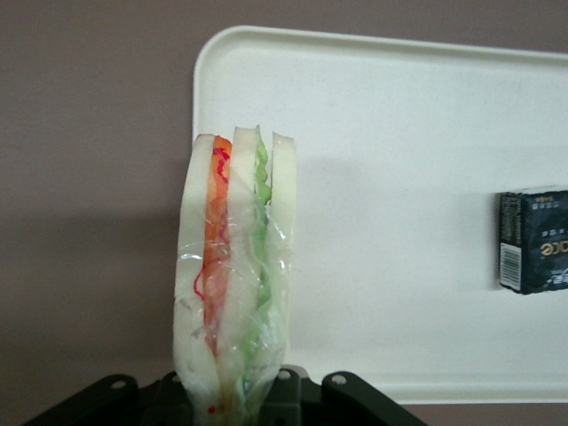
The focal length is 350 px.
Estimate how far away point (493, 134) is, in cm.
25.3
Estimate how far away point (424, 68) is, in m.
0.24
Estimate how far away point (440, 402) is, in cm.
27.6
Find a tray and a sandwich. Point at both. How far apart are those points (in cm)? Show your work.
Tray: at (399, 160), depth ≈ 25.0 cm
Sandwich: at (235, 265), depth ≈ 11.5 cm
Offset in the image plane ≈ 11.5 cm
Depth offset = 25.0 - 11.5 = 13.5 cm
Distance = √(offset in the image plane² + depth offset²) = √(11.5² + 13.5²) = 17.7 cm
